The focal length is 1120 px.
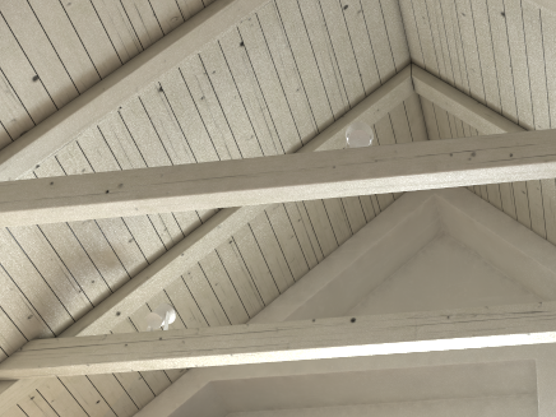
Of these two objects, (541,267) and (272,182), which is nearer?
(272,182)

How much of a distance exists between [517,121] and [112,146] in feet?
3.60

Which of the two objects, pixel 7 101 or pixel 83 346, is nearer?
pixel 7 101

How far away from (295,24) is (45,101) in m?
0.71

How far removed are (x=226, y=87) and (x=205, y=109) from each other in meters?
0.08

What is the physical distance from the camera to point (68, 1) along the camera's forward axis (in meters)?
2.53

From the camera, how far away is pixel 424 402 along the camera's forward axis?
3387 mm

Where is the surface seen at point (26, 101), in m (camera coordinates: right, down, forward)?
(-0.55, -0.24, 2.59)

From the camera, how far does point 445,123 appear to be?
11.2 feet

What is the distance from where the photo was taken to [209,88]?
2909 mm

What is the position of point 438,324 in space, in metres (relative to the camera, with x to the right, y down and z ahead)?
(0.39, 0.28, 2.67)

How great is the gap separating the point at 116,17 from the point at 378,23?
2.78 feet

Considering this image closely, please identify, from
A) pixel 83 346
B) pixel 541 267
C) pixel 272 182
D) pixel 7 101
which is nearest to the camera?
pixel 272 182

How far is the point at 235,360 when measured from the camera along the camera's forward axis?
2.80 meters

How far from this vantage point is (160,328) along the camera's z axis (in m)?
3.26

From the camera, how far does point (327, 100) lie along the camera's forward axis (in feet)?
10.5

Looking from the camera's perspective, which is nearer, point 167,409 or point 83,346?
point 83,346

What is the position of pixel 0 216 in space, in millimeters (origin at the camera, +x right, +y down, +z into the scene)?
(-572, 19, 2425)

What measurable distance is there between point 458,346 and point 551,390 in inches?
21.9

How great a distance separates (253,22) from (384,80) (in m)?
0.58

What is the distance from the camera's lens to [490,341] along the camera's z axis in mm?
2632

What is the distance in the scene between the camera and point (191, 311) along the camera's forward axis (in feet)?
10.9

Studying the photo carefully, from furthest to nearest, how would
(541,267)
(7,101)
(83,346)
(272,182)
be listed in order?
1. (541,267)
2. (83,346)
3. (7,101)
4. (272,182)
